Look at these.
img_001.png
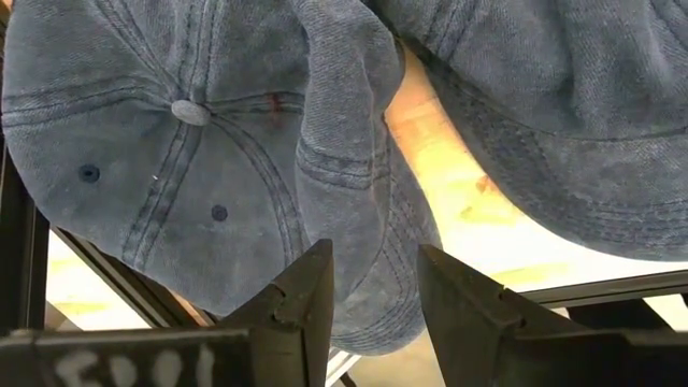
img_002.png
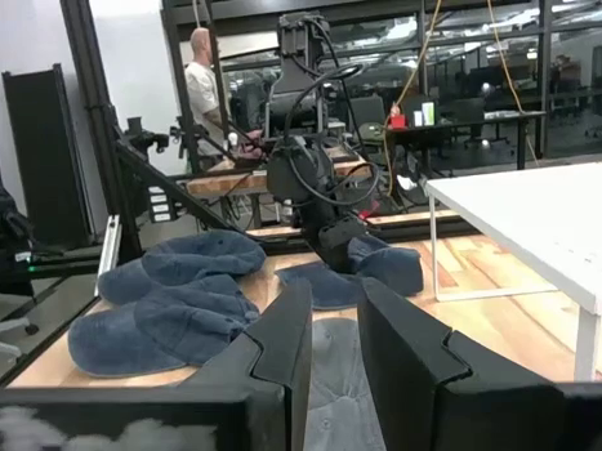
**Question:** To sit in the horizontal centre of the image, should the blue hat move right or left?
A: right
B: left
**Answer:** A

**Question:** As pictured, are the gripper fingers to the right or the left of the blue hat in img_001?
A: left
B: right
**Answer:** B

